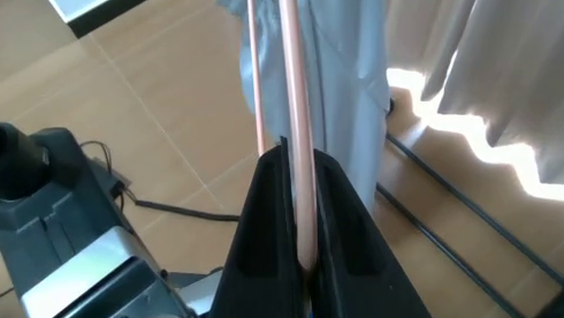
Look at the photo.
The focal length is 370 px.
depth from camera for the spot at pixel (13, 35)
69 in.

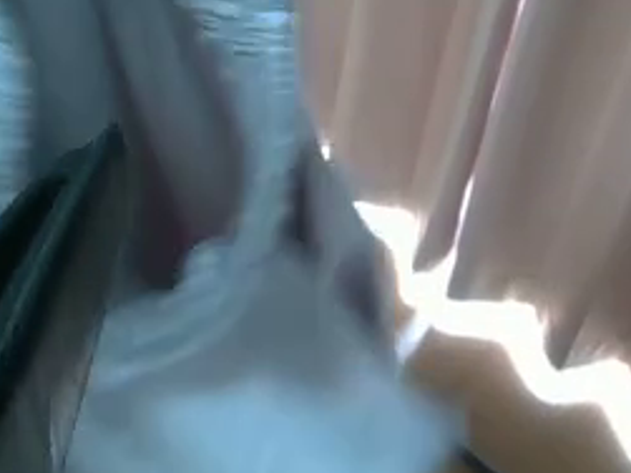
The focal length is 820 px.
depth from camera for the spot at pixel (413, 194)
47 in.

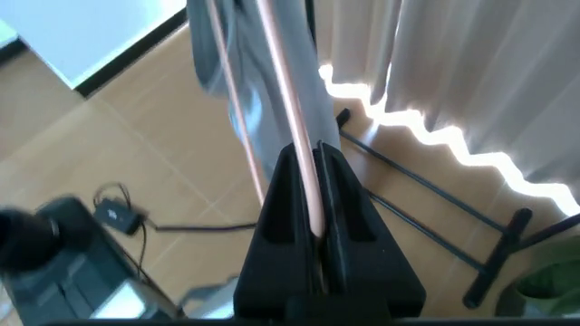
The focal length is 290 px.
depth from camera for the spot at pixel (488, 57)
32 in.

